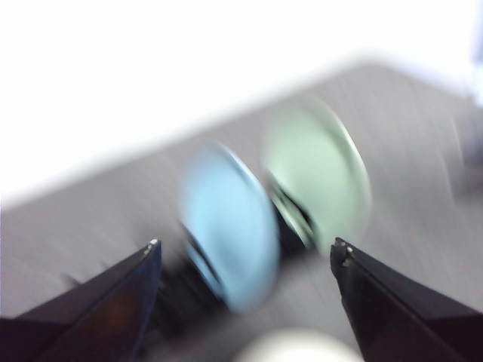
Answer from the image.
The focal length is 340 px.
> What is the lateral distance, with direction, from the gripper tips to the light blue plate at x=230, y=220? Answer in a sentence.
Compared with the fingertips, the light blue plate at x=230, y=220 sits off to the side by 2.3 cm left.
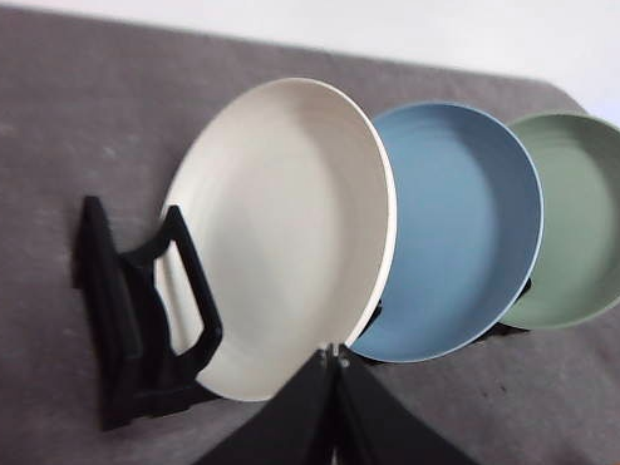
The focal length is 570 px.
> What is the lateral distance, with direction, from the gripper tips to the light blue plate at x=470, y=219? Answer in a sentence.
Compared with the fingertips, the light blue plate at x=470, y=219 sits off to the side by 10.1 cm right.
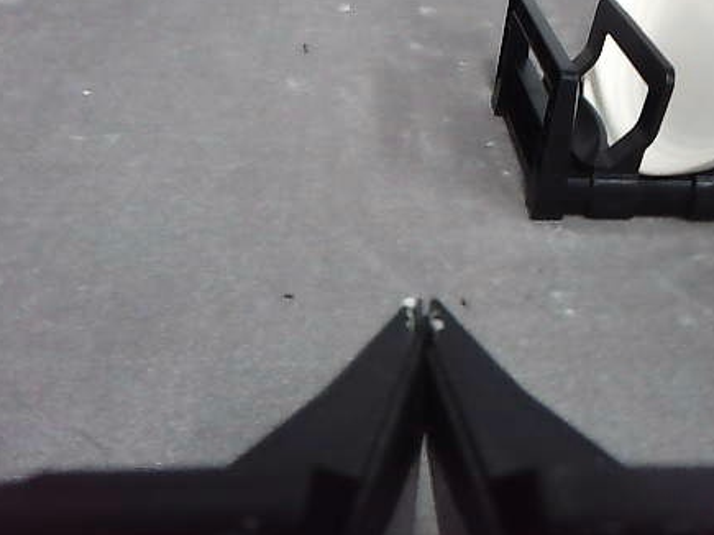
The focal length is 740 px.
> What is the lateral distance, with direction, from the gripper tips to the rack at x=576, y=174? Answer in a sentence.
Compared with the fingertips, the rack at x=576, y=174 sits off to the side by 7.5 cm right.
